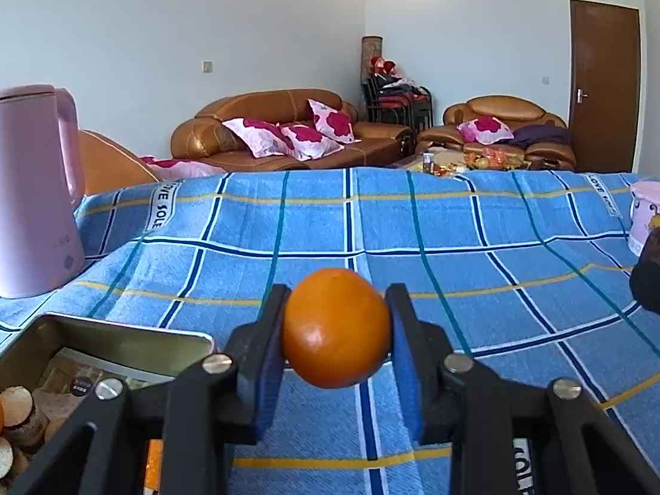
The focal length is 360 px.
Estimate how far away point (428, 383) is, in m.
0.072
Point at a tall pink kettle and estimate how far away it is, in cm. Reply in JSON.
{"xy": [25, 178], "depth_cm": 26.1}
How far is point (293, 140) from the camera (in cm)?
252.0
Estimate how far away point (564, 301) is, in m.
0.275
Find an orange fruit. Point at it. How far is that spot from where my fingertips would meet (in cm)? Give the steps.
Where the fingertips would meet: pixel (336, 297), depth: about 13.1 cm
Orange fruit: pixel (336, 320), depth: about 9.5 cm
Forward = object depth - fingertip depth = 9.5 - 13.1 = -3.6 cm
Right of the fingertips: about 0.0 cm
Down from the fingertips: about -0.3 cm
Total distance = sqrt(forward^2 + right^2 + down^2) = sqrt((-3.6)^2 + 0.0^2 + (-0.3)^2) = 3.6 cm
